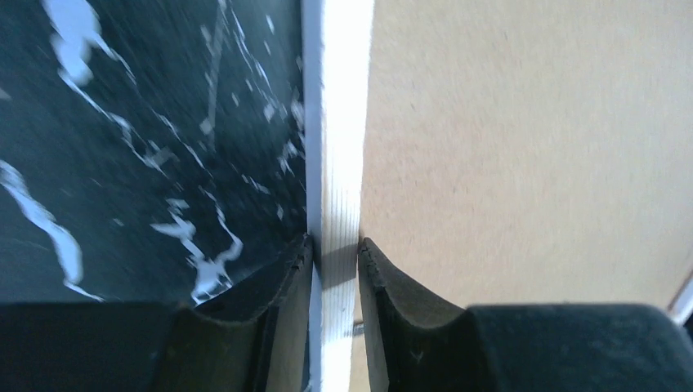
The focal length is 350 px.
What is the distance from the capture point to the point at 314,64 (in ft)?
0.39

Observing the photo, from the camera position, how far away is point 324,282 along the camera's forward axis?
15.9 centimetres

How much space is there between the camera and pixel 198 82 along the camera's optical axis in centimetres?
11.1

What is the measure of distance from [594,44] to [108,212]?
0.21m

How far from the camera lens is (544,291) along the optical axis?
0.774 feet

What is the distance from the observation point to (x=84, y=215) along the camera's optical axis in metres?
0.12

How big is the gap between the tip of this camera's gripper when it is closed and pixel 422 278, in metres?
0.06

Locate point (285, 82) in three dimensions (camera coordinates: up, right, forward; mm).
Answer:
(40, -18, 120)

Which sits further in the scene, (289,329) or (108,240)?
(108,240)

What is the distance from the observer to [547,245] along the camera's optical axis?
0.21 meters

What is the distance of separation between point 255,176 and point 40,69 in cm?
6.8

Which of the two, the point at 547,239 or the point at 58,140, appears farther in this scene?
the point at 547,239

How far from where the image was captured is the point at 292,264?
0.11m

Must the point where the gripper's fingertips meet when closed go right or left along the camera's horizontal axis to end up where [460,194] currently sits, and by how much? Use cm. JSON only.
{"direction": "right", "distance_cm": 5.9}

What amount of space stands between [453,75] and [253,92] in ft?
0.25

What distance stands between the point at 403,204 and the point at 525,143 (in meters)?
0.07

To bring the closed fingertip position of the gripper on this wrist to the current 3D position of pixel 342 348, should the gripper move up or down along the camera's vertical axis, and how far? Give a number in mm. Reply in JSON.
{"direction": "down", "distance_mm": 60}

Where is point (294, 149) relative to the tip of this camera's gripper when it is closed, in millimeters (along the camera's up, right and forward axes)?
(37, -15, -17)

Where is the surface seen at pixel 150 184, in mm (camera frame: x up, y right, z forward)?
(5, -65, 121)

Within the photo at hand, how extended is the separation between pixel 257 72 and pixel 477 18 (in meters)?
0.08

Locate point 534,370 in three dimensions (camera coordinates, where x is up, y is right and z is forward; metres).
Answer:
(-0.015, 0.017, 0.030)

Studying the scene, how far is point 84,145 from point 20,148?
1.6cm

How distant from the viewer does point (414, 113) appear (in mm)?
140

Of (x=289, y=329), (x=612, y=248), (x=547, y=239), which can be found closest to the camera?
(x=289, y=329)

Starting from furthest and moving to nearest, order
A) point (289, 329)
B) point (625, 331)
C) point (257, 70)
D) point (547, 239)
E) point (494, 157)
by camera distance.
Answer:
1. point (547, 239)
2. point (494, 157)
3. point (257, 70)
4. point (289, 329)
5. point (625, 331)

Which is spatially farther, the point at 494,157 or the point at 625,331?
the point at 494,157

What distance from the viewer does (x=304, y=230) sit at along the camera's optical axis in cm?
15.2
